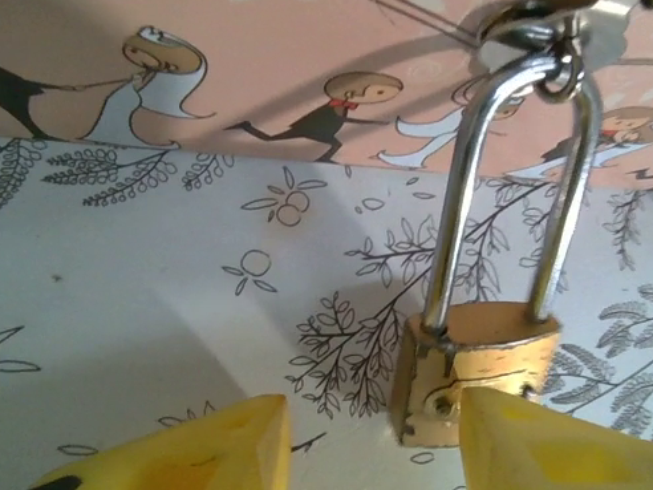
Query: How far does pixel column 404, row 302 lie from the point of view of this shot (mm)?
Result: Roughly 115 mm.
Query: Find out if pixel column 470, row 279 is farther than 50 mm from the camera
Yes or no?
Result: Yes.
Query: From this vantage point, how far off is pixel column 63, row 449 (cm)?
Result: Roughly 8.8 cm from the viewpoint.
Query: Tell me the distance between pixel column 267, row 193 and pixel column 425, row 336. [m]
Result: Looks like 0.046 m.
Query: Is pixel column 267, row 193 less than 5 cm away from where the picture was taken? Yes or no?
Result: No.
